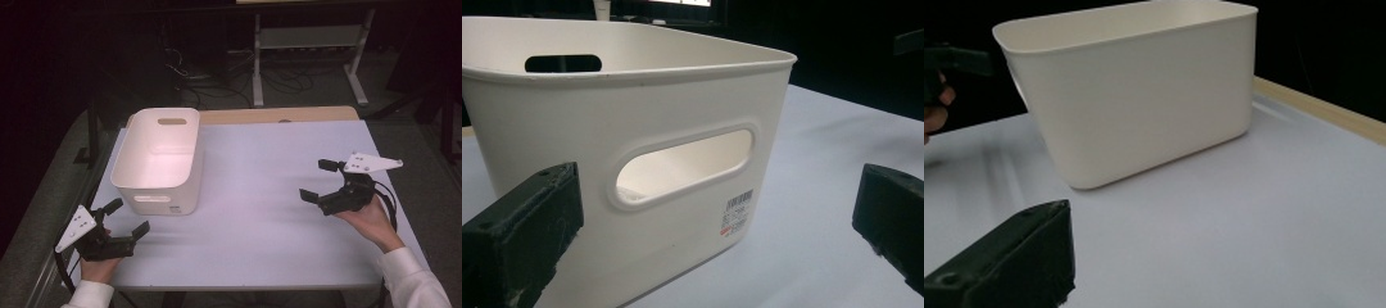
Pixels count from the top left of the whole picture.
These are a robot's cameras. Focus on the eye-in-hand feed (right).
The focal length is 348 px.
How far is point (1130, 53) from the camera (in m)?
0.309
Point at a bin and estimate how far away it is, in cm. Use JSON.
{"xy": [1133, 90], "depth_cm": 32.9}
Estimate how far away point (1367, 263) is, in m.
0.268
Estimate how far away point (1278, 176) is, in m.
0.373
